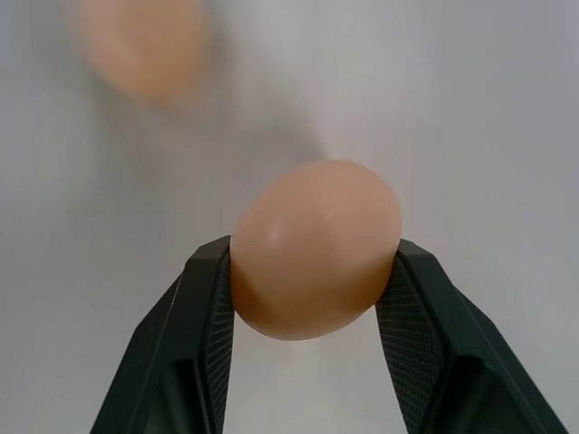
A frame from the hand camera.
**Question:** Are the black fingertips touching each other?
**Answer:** No, they're apart

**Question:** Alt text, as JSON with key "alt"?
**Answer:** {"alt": "A pale orange egg-shaped object between two black gripper fingers, with a similar blurry one on a grey surface behind"}

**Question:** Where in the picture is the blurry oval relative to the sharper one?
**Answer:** Above it, to the left

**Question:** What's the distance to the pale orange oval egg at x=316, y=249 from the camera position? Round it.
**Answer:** 7 centimeters.

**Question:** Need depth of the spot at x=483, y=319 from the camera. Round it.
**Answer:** 6 centimeters.

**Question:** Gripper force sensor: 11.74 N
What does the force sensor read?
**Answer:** The gripper force sensor reads 11.74 N.

